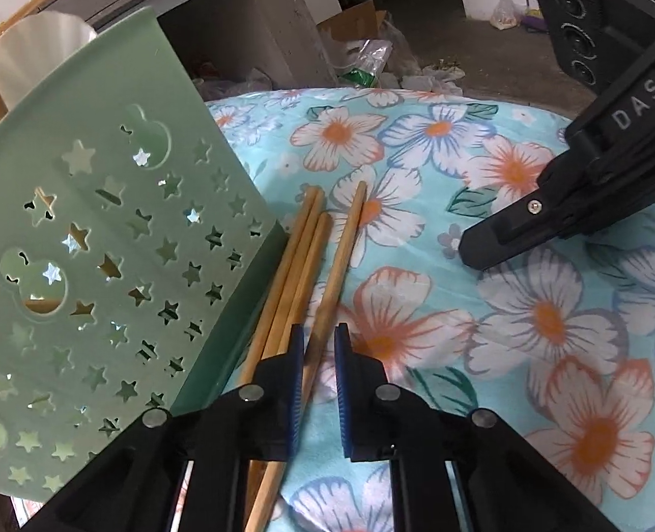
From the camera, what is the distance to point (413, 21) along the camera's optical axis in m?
1.973

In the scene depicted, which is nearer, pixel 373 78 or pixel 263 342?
pixel 263 342

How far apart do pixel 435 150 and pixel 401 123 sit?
37mm

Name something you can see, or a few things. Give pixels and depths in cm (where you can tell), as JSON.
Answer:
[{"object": "floral tablecloth", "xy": [546, 319], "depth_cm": 10.2}, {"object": "green star-pierced utensil holder", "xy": [79, 259], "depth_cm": 7.5}, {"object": "spoon", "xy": [37, 45]}]

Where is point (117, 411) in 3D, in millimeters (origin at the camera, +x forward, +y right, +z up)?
(93, -82, -59)

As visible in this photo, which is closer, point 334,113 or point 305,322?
point 305,322

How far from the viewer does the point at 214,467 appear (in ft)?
0.166

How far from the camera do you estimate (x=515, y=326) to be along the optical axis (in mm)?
107

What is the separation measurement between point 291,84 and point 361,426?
0.662m

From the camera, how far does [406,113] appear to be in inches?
7.70

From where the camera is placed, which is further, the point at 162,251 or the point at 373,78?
the point at 373,78

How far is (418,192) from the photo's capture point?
15.9 cm

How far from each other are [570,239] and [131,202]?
183 millimetres

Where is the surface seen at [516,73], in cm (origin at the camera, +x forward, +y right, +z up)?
(108.1, 91.3, 90.8)

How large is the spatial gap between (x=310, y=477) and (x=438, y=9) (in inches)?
131.75

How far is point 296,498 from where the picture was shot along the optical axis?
95mm

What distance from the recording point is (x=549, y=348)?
0.096 meters

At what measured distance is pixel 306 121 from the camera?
0.222 m
